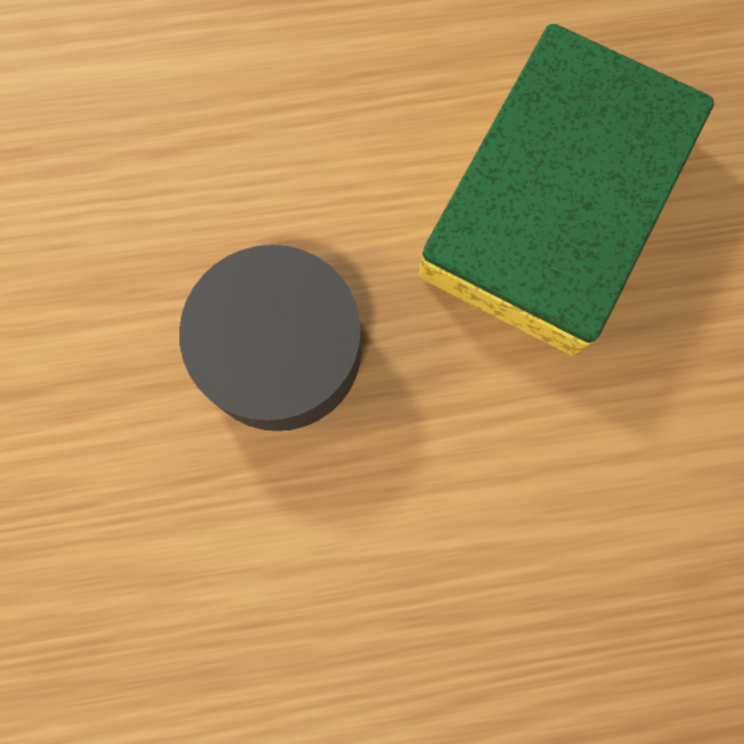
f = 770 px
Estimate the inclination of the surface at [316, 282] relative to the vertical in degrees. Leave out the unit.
90
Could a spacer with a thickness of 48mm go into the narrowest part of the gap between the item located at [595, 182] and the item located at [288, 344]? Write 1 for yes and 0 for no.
0
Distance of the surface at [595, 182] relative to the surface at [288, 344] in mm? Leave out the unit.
119
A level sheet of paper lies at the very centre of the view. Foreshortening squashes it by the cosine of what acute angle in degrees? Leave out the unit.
12
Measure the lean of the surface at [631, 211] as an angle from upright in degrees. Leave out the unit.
90
